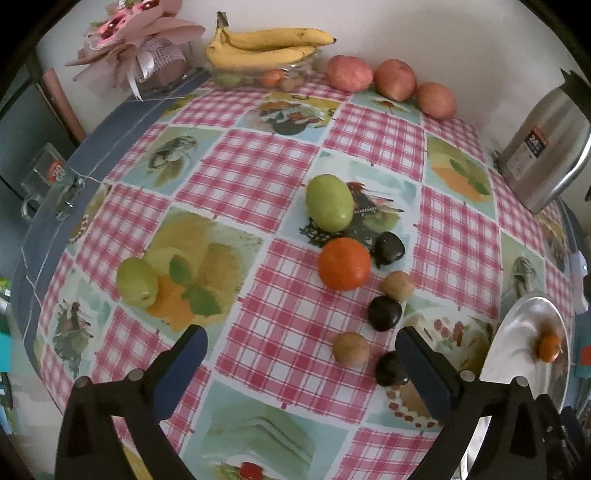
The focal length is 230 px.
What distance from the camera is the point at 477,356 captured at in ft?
0.494

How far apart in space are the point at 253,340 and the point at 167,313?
8.0 cm

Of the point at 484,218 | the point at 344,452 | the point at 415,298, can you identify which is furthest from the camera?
the point at 484,218

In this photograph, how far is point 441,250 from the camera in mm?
188

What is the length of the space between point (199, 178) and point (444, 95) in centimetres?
37.7

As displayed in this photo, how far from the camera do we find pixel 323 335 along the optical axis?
0.537ft

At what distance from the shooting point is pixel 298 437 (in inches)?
5.22

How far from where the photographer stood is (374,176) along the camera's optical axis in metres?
0.219

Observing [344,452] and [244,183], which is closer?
[344,452]

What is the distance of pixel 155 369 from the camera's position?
64 mm

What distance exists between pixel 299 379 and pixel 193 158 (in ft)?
0.847

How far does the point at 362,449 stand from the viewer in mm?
127

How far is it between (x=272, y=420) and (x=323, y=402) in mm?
41

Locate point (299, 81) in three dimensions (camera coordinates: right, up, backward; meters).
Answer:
(-0.001, 0.281, -0.276)

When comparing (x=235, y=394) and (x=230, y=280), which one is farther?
(x=230, y=280)

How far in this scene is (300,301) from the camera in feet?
0.568

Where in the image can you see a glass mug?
[48,180]

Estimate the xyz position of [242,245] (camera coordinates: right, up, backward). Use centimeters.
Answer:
(-4.9, 1.2, -19.0)

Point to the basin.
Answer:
(518, 344)
